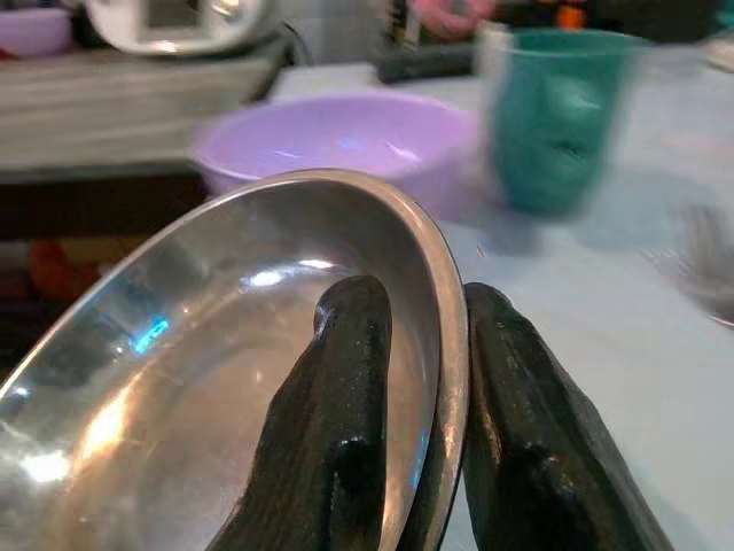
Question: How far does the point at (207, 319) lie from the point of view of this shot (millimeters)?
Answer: 175 mm

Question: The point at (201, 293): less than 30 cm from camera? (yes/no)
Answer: Yes

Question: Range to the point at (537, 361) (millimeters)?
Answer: 70 mm

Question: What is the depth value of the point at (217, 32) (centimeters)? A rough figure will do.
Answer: 72 cm

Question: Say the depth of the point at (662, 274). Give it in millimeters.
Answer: 228 mm

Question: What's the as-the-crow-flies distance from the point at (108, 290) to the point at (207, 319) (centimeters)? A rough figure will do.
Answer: 4 cm

